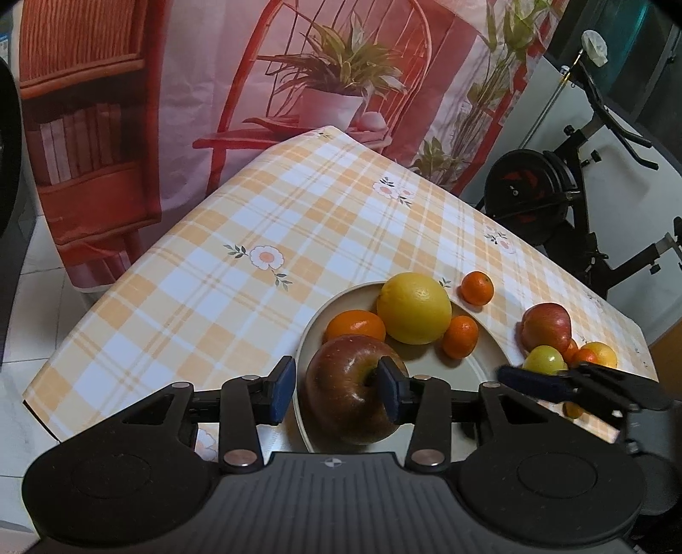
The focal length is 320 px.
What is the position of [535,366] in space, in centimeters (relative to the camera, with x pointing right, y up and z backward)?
(19.2, -7.5, -25.3)

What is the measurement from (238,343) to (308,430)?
0.080 metres

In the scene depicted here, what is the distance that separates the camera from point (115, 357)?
0.576 feet

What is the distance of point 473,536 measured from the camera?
3.6 centimetres

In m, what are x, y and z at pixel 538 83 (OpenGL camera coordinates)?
(1.027, 1.023, -1.092)

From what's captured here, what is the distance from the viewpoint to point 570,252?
1093mm

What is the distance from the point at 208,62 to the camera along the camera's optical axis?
13.47 inches

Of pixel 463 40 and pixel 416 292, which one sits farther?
pixel 463 40

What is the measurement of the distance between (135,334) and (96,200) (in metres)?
0.347

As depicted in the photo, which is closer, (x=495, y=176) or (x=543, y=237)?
(x=543, y=237)

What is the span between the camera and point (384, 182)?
0.443 m

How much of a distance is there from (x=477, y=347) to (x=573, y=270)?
1.210 meters

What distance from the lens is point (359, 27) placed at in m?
0.408

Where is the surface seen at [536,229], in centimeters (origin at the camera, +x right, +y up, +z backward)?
(93.2, 27.1, -123.6)

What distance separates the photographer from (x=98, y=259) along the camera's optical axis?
1.506 ft

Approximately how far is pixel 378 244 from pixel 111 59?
41.8 cm

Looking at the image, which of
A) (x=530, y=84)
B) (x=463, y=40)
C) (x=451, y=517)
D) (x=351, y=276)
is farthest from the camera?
(x=530, y=84)

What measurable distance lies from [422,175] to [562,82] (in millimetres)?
1241

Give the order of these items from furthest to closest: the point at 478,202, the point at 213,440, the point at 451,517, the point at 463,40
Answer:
1. the point at 478,202
2. the point at 463,40
3. the point at 213,440
4. the point at 451,517

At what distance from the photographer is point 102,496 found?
3.9 cm

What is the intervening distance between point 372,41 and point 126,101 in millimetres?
421

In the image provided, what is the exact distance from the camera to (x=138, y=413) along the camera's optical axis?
73 mm
